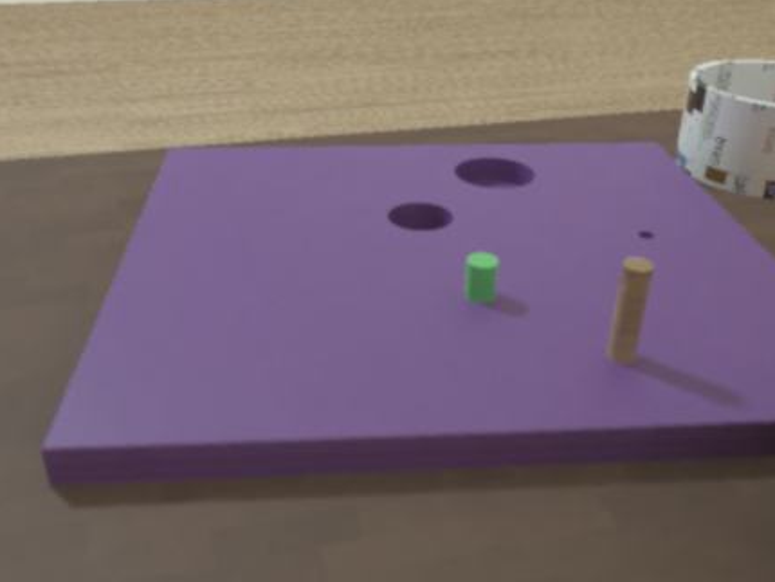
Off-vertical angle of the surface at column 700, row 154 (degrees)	1
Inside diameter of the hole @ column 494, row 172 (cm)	3
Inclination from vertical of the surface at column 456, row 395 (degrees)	90
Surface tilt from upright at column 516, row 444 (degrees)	0
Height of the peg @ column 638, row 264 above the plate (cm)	3
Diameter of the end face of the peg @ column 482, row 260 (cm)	1
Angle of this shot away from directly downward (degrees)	59
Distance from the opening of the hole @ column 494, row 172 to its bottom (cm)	1
